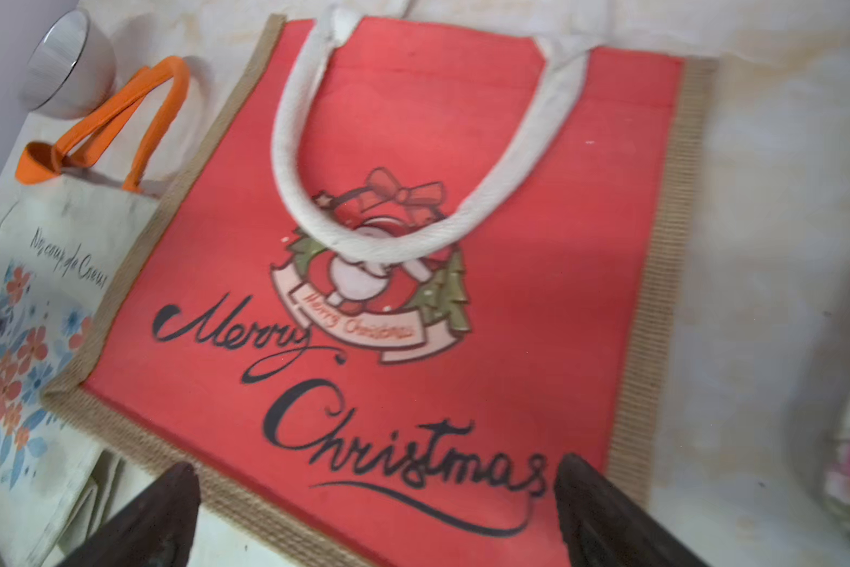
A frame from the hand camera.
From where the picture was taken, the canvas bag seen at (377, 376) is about 17 centimeters away.
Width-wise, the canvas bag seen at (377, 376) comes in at 27 centimeters.
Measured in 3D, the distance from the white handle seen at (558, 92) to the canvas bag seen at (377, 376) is 16 centimeters.
